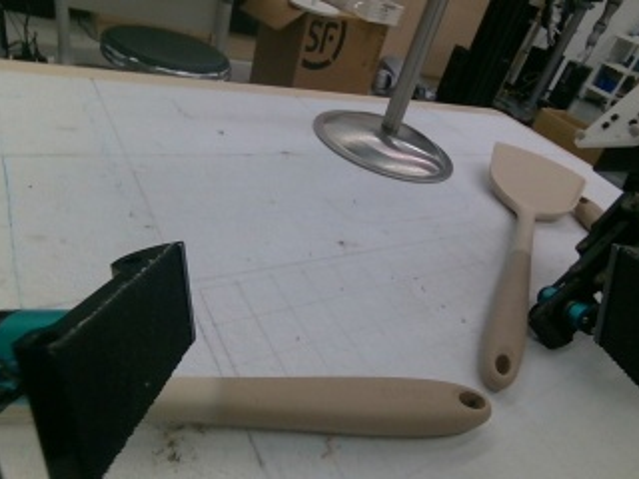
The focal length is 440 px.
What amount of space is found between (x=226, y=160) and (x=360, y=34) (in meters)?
1.703

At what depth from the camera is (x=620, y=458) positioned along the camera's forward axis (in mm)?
200

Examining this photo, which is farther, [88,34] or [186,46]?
[88,34]

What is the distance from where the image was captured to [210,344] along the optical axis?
19.5 centimetres

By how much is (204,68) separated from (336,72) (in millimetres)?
886

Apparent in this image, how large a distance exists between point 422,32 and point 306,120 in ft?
0.445

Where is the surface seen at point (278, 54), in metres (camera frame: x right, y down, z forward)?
(-0.162, -0.750, 1.774)

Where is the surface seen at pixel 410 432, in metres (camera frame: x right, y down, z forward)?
(0.037, 0.079, 0.175)

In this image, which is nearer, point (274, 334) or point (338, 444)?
point (338, 444)

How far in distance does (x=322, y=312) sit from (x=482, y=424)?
9.4 centimetres

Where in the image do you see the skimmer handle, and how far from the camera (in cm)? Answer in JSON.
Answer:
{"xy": [328, 406], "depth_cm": 16.7}

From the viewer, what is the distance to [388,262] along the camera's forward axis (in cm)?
27.9

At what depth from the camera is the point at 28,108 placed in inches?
12.33

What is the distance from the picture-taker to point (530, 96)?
3.327m

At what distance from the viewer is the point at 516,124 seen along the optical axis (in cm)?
66.8

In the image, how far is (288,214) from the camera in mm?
294

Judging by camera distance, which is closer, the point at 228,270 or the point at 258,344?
the point at 258,344

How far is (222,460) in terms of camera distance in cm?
15.7
